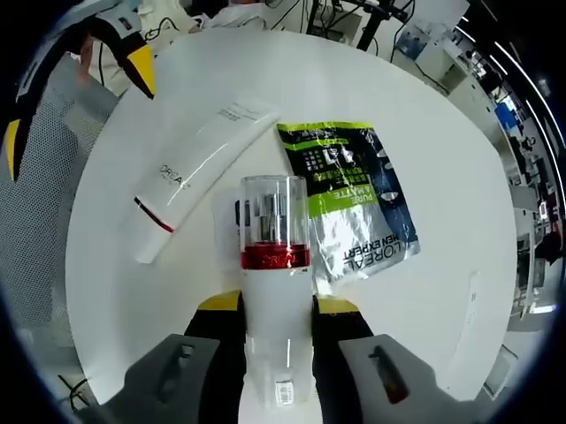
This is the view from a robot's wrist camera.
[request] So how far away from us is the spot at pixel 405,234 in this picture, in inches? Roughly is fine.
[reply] The depth is 6 in.
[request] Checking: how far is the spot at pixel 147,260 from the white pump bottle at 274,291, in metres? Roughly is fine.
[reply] Looks like 0.11 m.
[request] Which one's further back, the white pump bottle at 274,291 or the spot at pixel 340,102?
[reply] The spot at pixel 340,102, by depth.
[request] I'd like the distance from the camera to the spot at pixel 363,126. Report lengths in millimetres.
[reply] Somewhere near 189 mm.
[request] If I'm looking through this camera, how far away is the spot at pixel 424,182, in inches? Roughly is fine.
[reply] 7 in from the camera.
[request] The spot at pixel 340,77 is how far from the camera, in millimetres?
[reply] It's about 213 mm away.
